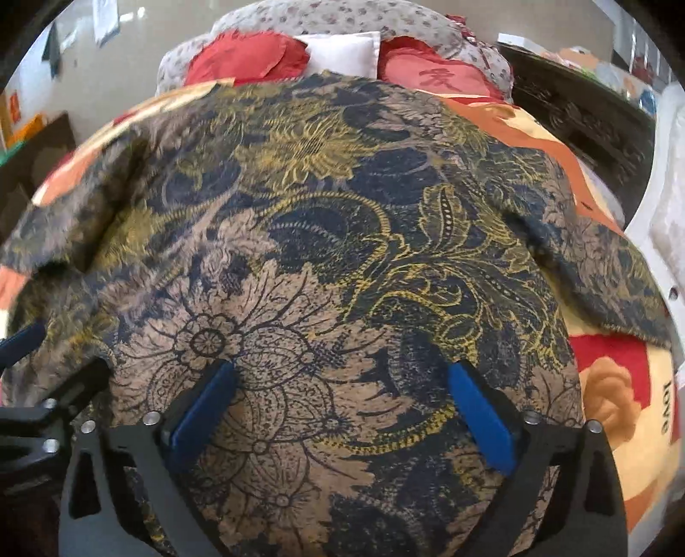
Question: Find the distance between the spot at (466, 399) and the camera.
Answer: 8.8 centimetres

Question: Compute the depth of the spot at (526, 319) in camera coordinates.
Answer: 12.3 centimetres

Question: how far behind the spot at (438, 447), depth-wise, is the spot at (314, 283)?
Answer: 4.2 centimetres

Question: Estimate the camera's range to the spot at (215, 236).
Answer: 14.4 centimetres

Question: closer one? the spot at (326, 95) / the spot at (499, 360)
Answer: The spot at (499, 360)

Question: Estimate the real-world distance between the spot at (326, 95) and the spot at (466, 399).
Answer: 25.7 centimetres

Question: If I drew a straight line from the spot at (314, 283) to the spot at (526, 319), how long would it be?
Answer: 12.0 centimetres

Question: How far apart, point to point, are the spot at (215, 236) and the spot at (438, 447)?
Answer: 15.9 centimetres

